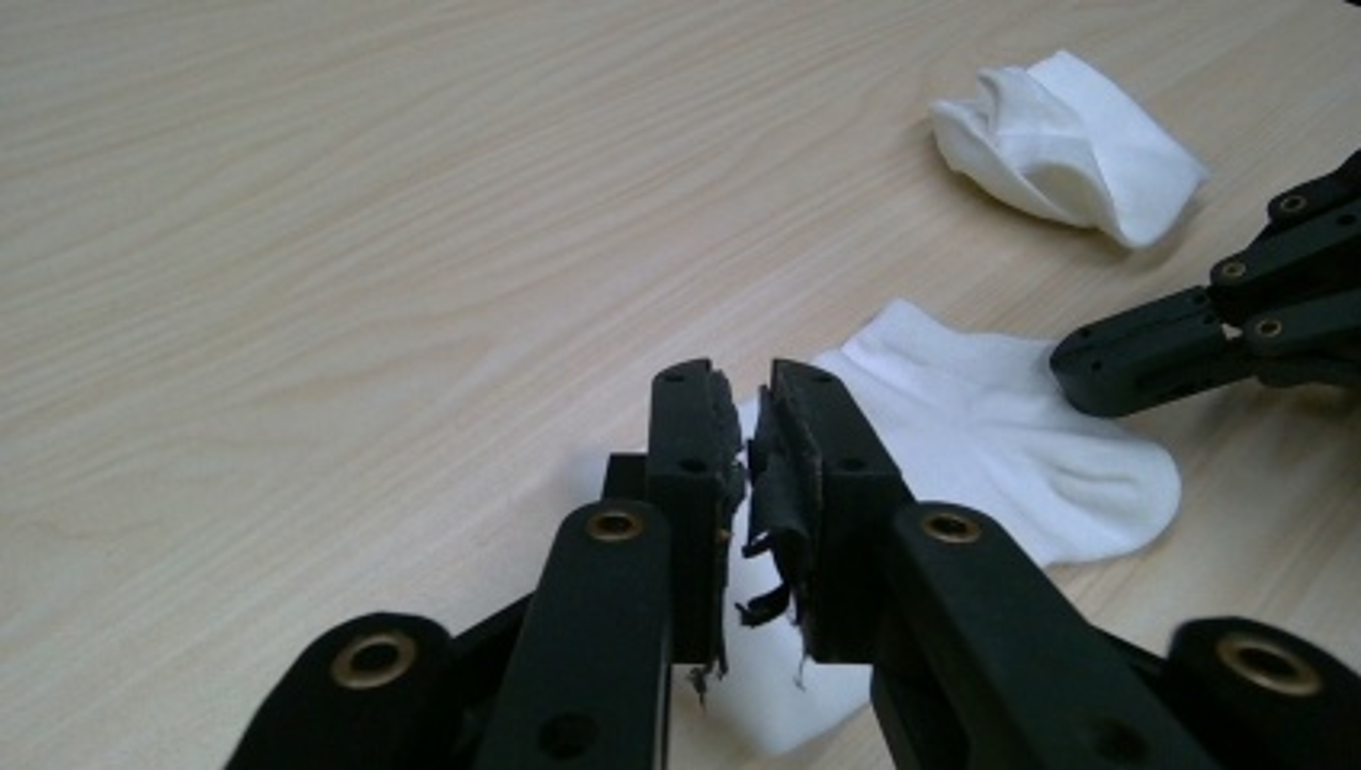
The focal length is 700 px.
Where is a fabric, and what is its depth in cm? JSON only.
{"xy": [1057, 142], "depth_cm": 25.1}
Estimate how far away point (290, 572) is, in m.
0.168
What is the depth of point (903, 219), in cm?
25.8
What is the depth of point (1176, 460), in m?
0.201
